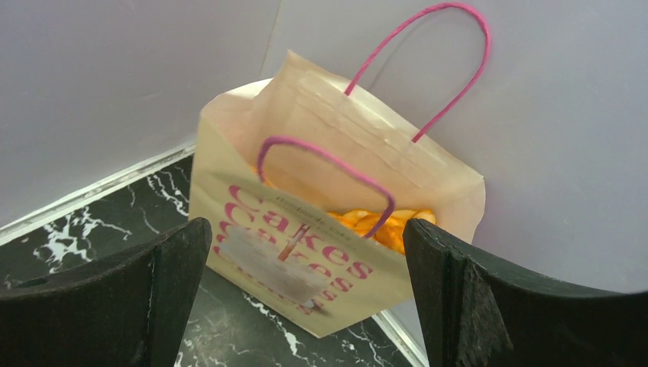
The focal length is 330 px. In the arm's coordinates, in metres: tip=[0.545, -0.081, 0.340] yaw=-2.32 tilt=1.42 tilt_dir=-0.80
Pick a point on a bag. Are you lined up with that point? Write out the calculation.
Bag: pixel (302, 106)
Going straight down, the gripper lands at: (232, 325)
Error right in the image ~ 0.024 m
Error up in the image ~ 0.172 m
Image right, in the arm's axes = (cos(yaw), sin(yaw)) = (cos(-2.32), sin(-2.32)) = (-0.681, -0.732)
Image up, in the arm's axes = (-sin(yaw), cos(yaw)) = (0.732, -0.681)
Move = error right * image right + error up * image up = 0.024 * (-0.681, -0.732) + 0.172 * (0.732, -0.681) = (0.110, -0.135) m
Goal = tip + move = (0.545, -0.081) + (0.110, -0.135) = (0.655, -0.216) m
Distance to move = sqrt(0.110**2 + (-0.135)**2) = 0.174 m
Lined up (within 0.02 m)? 0.174 >= 0.02, so no
